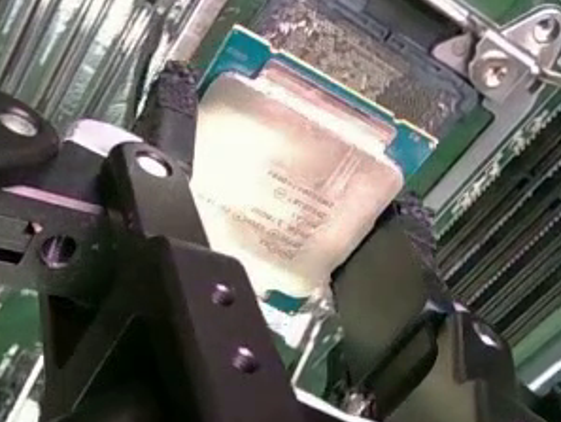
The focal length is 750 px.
Q1. Does the camera see the spot at pixel x=172, y=417 from a shorter distance than the spot at pixel x=414, y=402?
A1. yes

Q2. distance camera the spot at pixel x=335, y=74
No need to be exact. Reply in plain English.
A2. About 17 centimetres.

Q3. Could you check which is nearer to the camera, the spot at pixel x=242, y=258 or the spot at pixel x=510, y=205? Reply in plain English.
A3. I'd say the spot at pixel x=242, y=258.

Q4. The spot at pixel x=110, y=44 — depth? No need to be exact. Reply in plain English.
A4. It's 17 centimetres away.

Q5. does the spot at pixel x=263, y=201 exceed 8.9 centimetres in distance from the camera
A5. yes

Q6. Give me the direct distance from the spot at pixel x=172, y=417 to the spot at pixel x=510, y=205. No need to be exact. Reply in plain English.
A6. It comes to 13 centimetres.

Q7. In three-dimensional space, how far apart are the spot at pixel x=414, y=402 and the spot at pixel x=335, y=74? No need to be exact. Reply in plain English.
A7. They're about 8 centimetres apart.

Q8. What distance separates the spot at pixel x=110, y=44 from the spot at pixel x=242, y=258? No need to be exact. Reply in plain English.
A8. About 6 centimetres apart.

